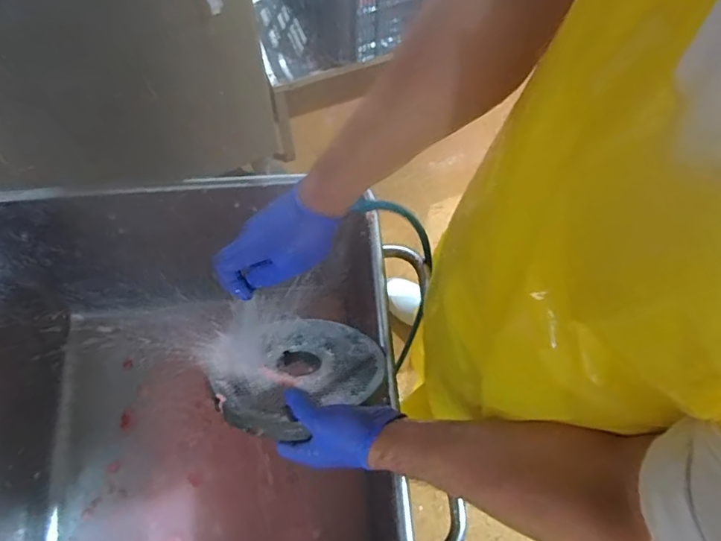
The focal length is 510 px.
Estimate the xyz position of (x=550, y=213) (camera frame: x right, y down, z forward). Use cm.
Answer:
(10.0, -3.0, 26.7)

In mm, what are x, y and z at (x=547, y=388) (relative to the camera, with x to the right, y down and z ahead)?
(126, 80, 343)

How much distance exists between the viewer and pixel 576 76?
254 mm

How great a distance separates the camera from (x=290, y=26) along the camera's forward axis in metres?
1.370

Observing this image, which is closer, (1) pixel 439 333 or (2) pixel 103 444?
(1) pixel 439 333

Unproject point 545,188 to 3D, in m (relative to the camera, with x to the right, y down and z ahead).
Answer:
(0.099, -0.044, 0.273)

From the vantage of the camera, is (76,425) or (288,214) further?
(76,425)

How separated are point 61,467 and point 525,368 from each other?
1.036m

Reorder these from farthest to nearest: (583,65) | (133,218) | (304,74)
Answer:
(304,74) → (133,218) → (583,65)

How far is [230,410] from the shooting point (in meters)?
0.556

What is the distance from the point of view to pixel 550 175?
0.269 metres

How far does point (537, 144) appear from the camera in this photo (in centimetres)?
28.1

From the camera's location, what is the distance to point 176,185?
29.60 inches

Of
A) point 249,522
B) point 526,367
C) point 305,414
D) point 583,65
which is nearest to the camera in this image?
point 583,65

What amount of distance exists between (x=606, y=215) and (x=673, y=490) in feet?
0.427

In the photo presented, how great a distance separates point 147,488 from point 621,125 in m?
1.091

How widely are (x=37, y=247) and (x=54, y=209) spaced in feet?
0.348

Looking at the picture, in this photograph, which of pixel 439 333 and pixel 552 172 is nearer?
pixel 552 172

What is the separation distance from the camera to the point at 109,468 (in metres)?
1.045

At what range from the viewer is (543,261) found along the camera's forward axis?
0.897ft

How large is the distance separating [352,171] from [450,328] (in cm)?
18.2

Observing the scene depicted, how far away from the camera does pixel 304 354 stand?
648 mm

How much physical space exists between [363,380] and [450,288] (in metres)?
0.187
